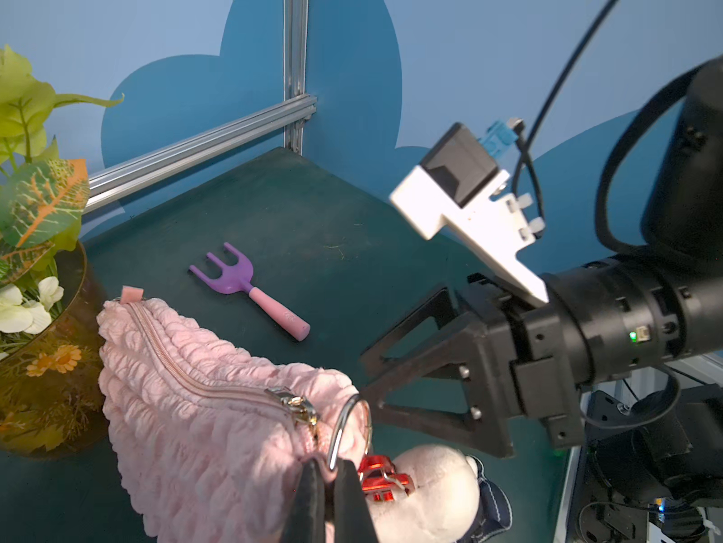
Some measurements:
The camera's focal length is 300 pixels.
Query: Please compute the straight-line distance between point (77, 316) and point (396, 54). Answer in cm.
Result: 58.1
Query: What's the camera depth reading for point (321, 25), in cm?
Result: 59.4
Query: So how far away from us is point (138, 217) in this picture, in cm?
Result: 48.0
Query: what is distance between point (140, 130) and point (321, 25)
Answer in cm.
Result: 37.3
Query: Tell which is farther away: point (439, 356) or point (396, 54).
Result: point (396, 54)
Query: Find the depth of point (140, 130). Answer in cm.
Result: 45.2
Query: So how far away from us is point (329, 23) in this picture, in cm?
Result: 58.7
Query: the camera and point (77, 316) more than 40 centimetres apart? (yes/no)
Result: No.
